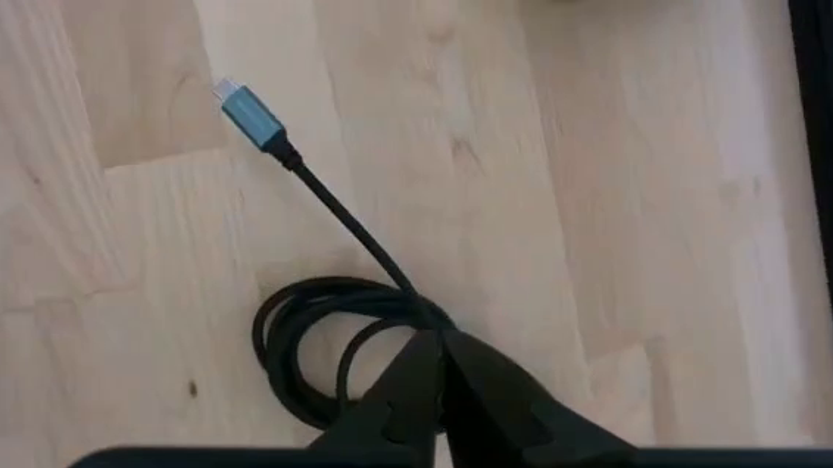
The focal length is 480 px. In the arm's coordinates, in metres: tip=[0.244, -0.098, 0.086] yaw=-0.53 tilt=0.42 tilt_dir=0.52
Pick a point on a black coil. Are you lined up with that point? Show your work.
Black coil: pixel (409, 302)
Going straight down, the gripper lands at: (366, 314)
Gap right in the picture ≈ 0.018 m
Gap up in the picture ≈ 0.005 m
Picture right, in the arm's axes = (cos(yaw), sin(yaw)) = (cos(-0.53), sin(-0.53)) = (0.863, -0.506)
Picture up, in the arm's axes = (-sin(yaw), cos(yaw)) = (0.506, 0.863)
Move = gap right × picture right + gap up × picture up = 0.018 × (0.863, -0.506) + 0.005 × (0.506, 0.863) = (0.018, -0.005) m
Goal = tip + move = (0.244, -0.098) + (0.018, -0.005) = (0.262, -0.103) m
Length of the move = √(0.018² + (-0.005)²) = 0.019 m
Lined up (within 0.02 m)? 0.019 < 0.02, so yes
